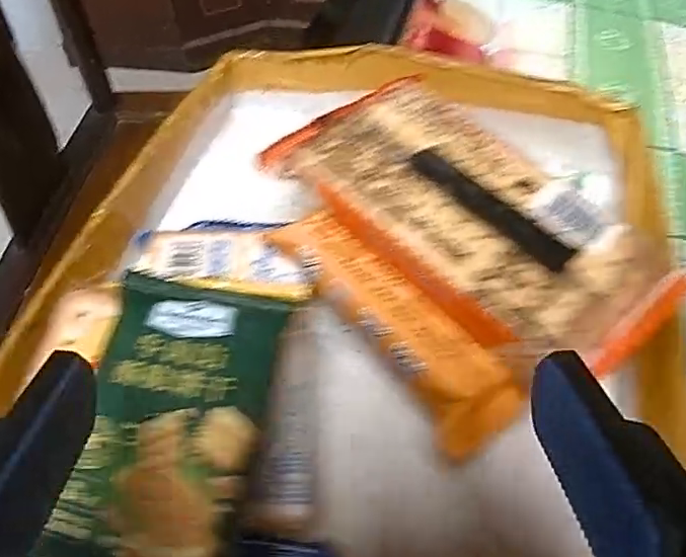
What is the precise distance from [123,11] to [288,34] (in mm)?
443

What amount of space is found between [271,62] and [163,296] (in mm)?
138

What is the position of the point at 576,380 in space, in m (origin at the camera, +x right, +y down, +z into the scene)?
(0.040, 0.018, 0.103)

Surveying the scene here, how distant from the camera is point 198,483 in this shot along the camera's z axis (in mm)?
134

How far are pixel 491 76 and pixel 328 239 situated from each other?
10.5cm

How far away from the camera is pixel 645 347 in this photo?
18.1cm

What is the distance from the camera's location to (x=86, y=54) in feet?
2.180

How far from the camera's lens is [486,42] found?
0.339 m

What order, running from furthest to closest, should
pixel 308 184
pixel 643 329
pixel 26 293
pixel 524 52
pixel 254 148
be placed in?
pixel 26 293
pixel 524 52
pixel 254 148
pixel 308 184
pixel 643 329

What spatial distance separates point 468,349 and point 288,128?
0.473ft

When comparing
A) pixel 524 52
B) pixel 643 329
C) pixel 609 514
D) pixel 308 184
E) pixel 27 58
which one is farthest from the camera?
pixel 27 58

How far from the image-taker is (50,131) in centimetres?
58.7

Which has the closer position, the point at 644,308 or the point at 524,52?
the point at 644,308

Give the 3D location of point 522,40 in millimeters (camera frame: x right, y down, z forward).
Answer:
(108, -138, 339)

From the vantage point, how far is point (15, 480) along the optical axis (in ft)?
0.254

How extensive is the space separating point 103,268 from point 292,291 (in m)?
0.069

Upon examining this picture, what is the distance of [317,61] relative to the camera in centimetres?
25.3

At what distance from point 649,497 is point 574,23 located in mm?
349

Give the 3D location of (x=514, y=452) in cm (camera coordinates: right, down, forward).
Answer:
(5.4, 5.6, 18.7)

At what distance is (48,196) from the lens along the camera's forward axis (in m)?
0.602

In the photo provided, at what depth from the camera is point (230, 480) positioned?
0.135m

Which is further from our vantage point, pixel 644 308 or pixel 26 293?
pixel 26 293

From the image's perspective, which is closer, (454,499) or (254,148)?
(454,499)
